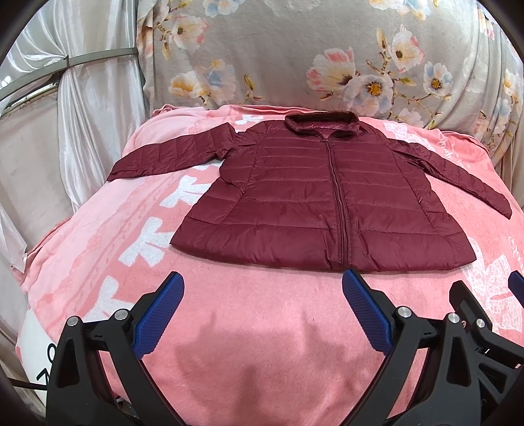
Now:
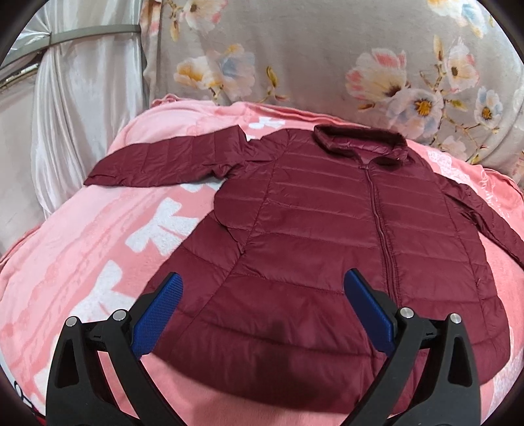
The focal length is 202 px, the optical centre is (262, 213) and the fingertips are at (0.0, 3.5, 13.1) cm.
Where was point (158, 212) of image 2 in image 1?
[181, 184]
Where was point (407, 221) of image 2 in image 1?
[356, 169]
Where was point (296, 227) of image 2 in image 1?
[276, 177]
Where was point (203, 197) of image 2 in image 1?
[211, 171]
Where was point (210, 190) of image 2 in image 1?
[215, 167]
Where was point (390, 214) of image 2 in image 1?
[345, 167]
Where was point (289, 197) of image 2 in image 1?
[269, 163]
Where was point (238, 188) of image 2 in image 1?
[235, 162]
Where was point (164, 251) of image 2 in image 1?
[191, 202]
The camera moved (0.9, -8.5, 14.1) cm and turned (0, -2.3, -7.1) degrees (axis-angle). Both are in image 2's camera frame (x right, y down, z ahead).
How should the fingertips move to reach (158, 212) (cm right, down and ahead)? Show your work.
Same point in image 1: (181, 184)
Lens distortion: too large to triangulate
Depth by eye ≈ 29.3 cm
Right of the camera ≈ -16.7 cm
Down from the camera ≈ -0.2 cm
From the fingertips = (right, down, depth) − fingertips = (-16.7, -0.2, 29.3) − (0.0, 3.5, 13.1) = (-16.7, -3.7, 16.2) cm
Is that point where the fingertips would close? no
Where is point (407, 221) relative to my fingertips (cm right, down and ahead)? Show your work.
Same point in image 1: (356, 169)
Lens distortion: too large to triangulate
Depth by eye ≈ 24.9 cm
Right of the camera ≈ 22.0 cm
Down from the camera ≈ 1.2 cm
From the fingertips = (right, down, depth) − fingertips = (22.0, 1.2, 24.9) − (0.0, 3.5, 13.1) = (22.0, -2.3, 11.8) cm
Is that point where the fingertips would close? no
